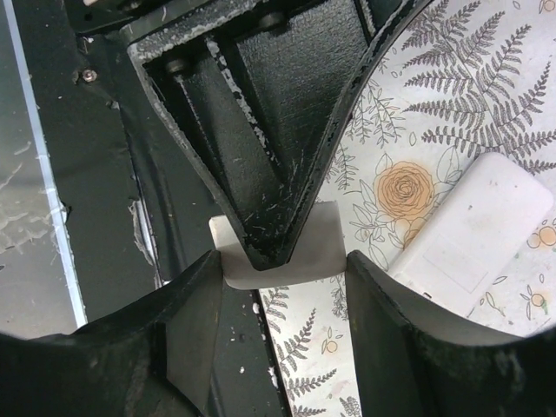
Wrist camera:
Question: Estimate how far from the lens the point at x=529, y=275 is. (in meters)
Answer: 0.243 m

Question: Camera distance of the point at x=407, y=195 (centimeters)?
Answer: 25.3 cm

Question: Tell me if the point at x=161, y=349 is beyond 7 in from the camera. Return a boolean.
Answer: False

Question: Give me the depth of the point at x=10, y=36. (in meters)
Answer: 0.280 m

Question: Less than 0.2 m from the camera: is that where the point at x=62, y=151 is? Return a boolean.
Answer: False

